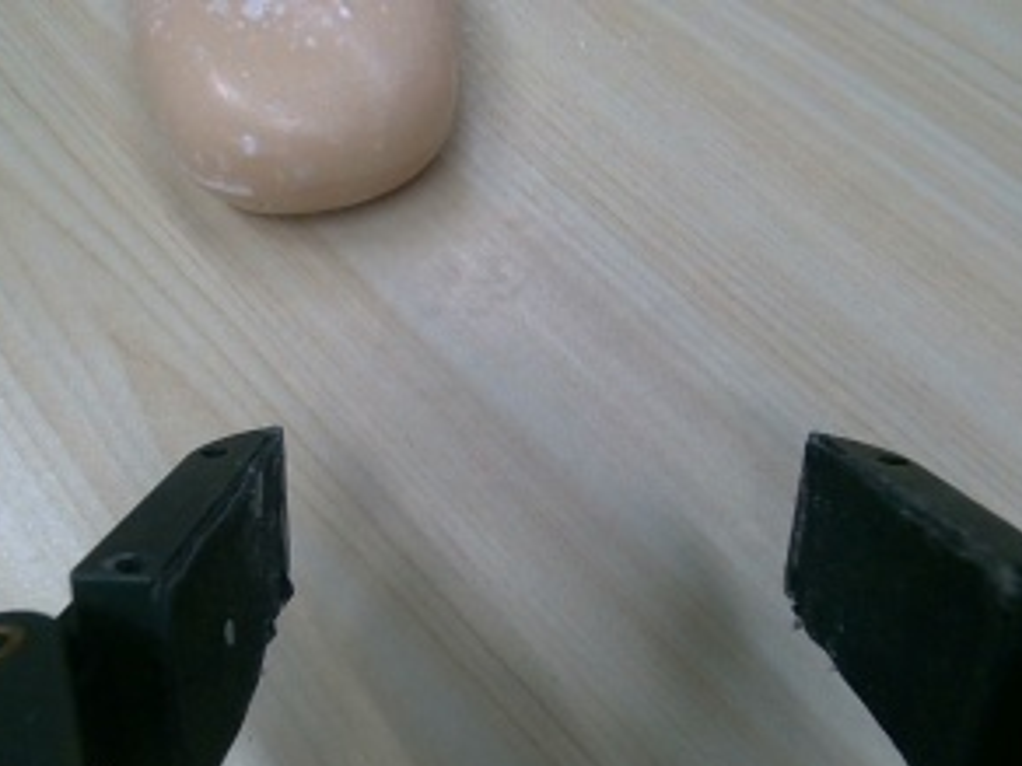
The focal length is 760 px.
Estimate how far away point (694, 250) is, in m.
0.14
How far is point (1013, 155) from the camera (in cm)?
14.2
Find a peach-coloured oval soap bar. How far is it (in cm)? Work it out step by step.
Pixel: (299, 85)
Opposite edges: (155, 106), (453, 106)
Size in the image = 453 − 155 = 298 px
Actual size ≈ 4.9 cm
Depth = focal length × actual size / size in the image = 760 × 4.9 / 298 = 12.5 cm
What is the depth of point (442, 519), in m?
0.12
